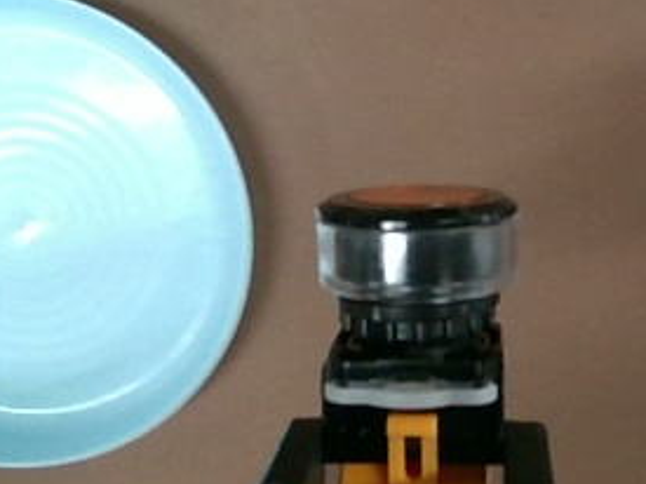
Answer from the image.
Question: Please estimate how far the surface at (151, 81) lies from the surface at (555, 245). (in centimetres) Round it.
Answer: 17

Question: Is the surface at (334, 57) nearer than 81 cm to the camera or not?
Answer: Yes.

Question: does the orange switch exceed 6.3 cm in distance from the camera
Answer: Yes.

